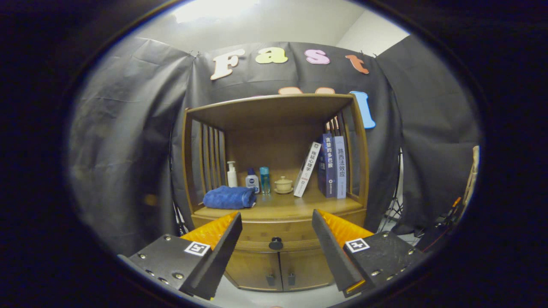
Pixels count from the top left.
Prompt: distance from camera to the folded blue towel at (229, 197)?
[A] 422 millimeters [B] 286 millimeters
Response: [A] 422 millimeters

Prompt: Any idea how far the dark round knob at (275, 244) is from the wooden cabinet at (276, 205)?
[A] 180 millimeters [B] 269 millimeters
Response: [A] 180 millimeters

Prompt: Compute the norm of the vector from the folded blue towel at (229, 197) to the white pump bottle at (232, 174).
[A] 430 millimeters [B] 220 millimeters
Response: [B] 220 millimeters

Prompt: Find the distance between point (293, 231) and point (275, 144).
[A] 979 millimeters [B] 247 millimeters [C] 492 millimeters
Response: [C] 492 millimeters

